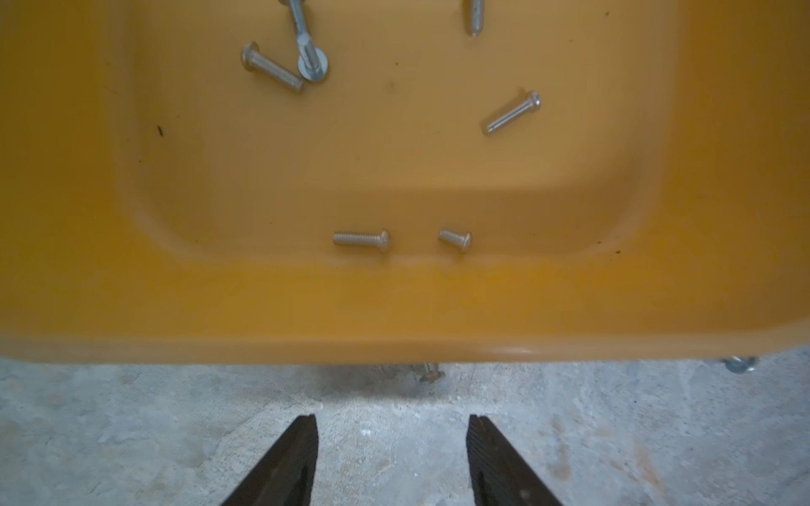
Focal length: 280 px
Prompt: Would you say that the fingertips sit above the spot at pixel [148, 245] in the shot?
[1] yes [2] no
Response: [2]

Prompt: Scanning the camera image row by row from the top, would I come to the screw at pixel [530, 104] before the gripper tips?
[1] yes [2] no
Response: [1]

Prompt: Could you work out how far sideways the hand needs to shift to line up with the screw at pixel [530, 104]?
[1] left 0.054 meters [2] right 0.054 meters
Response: [2]

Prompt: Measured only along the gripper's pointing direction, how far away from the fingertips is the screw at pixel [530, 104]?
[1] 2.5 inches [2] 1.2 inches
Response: [1]

